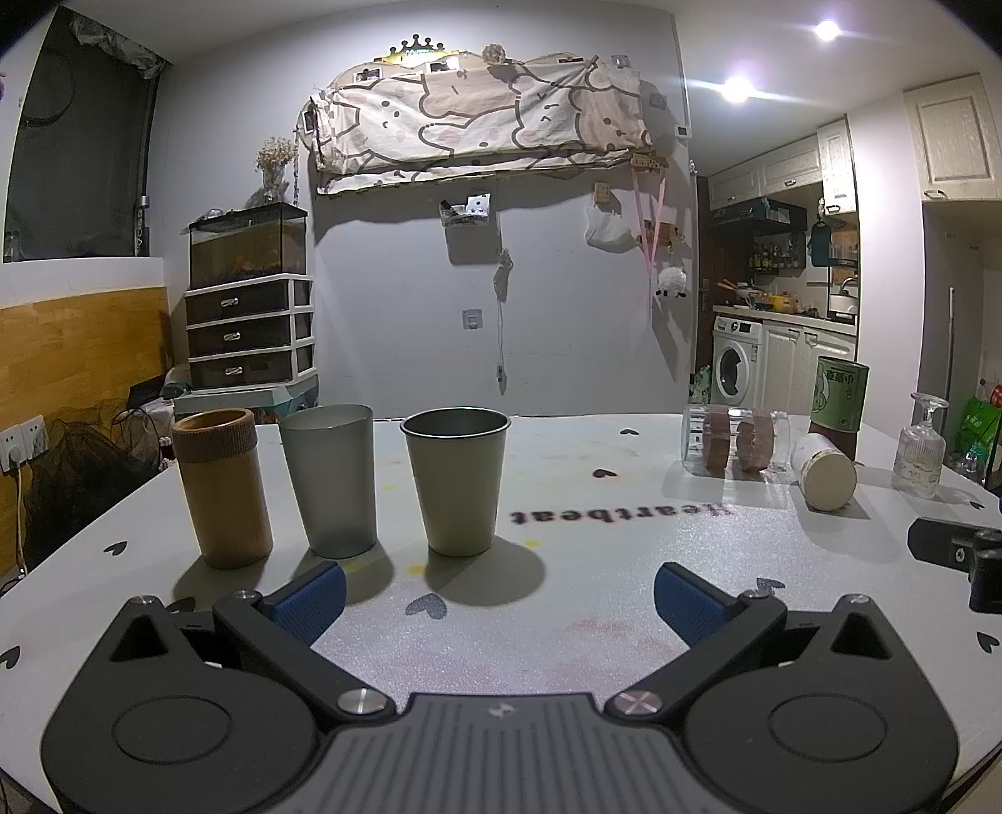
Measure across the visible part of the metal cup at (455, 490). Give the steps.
Physical span: about 12.3 cm
Edges: (455, 407), (455, 556)
Span in pixels = 556 - 407 = 149 px
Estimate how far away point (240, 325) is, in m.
1.043
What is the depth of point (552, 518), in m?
0.427
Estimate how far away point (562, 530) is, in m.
0.402
